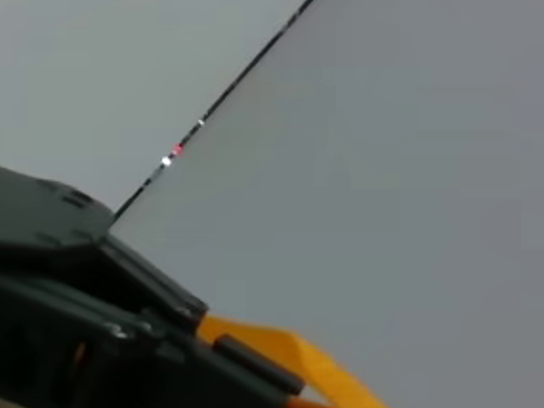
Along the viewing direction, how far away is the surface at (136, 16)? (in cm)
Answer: 81.2 cm
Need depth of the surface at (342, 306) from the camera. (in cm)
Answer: 70.6 cm
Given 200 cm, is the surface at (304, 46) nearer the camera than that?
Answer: yes
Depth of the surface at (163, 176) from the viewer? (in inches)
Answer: 33.9 in
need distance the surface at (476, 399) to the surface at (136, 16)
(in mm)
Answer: 360 mm
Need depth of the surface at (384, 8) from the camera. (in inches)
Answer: 32.6 in
